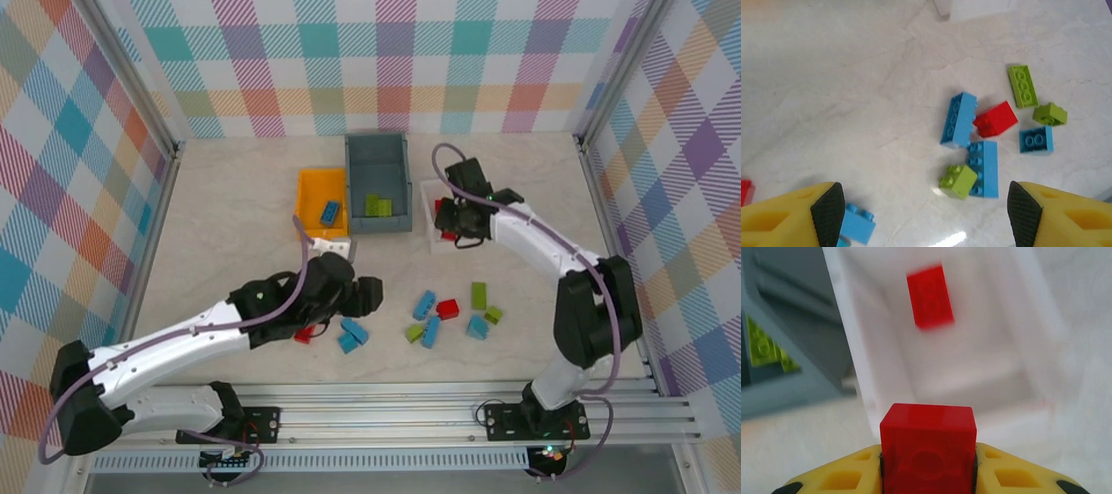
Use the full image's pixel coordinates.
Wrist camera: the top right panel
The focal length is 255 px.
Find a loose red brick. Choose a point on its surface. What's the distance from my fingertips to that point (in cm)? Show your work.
Where the fingertips would meet: pixel (926, 195), depth ~ 9.3 cm
Loose red brick: pixel (995, 119), depth ~ 30.6 cm
Ahead = object depth - fingertip depth = 30.6 - 9.3 = 21.3 cm
Right of the fingertips ~ 8.5 cm
Down from the fingertips ~ -1.2 cm
Total distance = sqrt(ahead**2 + right**2 + down**2) = sqrt(21.3**2 + 8.5**2 + (-1.2)**2) = 23.0 cm
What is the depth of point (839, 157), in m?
0.258
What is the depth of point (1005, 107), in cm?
31.7
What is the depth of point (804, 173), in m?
0.241
